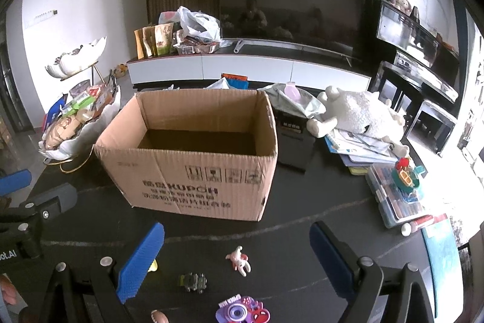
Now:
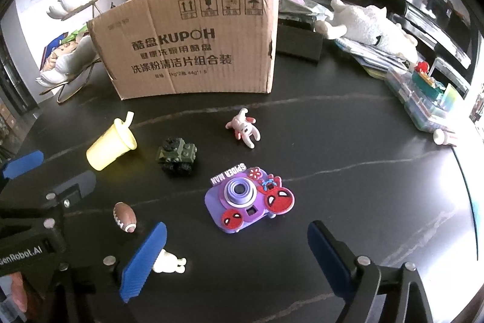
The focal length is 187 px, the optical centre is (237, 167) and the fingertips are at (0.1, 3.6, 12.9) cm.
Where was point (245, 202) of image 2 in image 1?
[240, 318]
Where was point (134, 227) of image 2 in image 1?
out of view
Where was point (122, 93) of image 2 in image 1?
[132, 203]
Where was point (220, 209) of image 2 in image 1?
[225, 321]
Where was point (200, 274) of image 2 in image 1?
out of view
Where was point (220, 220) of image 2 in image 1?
out of view
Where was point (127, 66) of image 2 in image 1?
[137, 191]
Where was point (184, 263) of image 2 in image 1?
out of view
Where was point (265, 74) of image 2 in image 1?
[258, 213]
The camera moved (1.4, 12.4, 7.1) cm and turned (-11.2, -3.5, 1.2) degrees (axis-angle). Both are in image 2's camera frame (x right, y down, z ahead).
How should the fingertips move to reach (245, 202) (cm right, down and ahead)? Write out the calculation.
Match in image 1: (240, 318)
Lens distortion: too large to triangulate
Depth by eye ≈ 13.5 cm
Right of the camera = (x - centre x) × depth / focal length = (245 - 237) × 13.5 / 187 = 0.6 cm
Down from the camera = (y - centre y) × depth / focal length = (202 - 167) × 13.5 / 187 = 2.5 cm
Offset = (right, down, depth) - fingertips = (0.6, 2.5, 13.5) - (0.1, 3.6, 12.9) = (0.5, -1.1, 0.6) cm
Would the fingertips close on that exact spot? maybe
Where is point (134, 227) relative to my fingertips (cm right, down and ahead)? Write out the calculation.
Match in image 1: out of view, so can't triangulate
Depth by eye ≈ 14.1 cm
Right of the camera ≈ -9.1 cm
Down from the camera ≈ 5.3 cm
Offset = (right, down, depth) - fingertips = (-9.1, 5.3, 14.1) - (0.1, 3.6, 12.9) = (-9.2, 1.7, 1.2) cm
Would the fingertips close on that exact spot? no
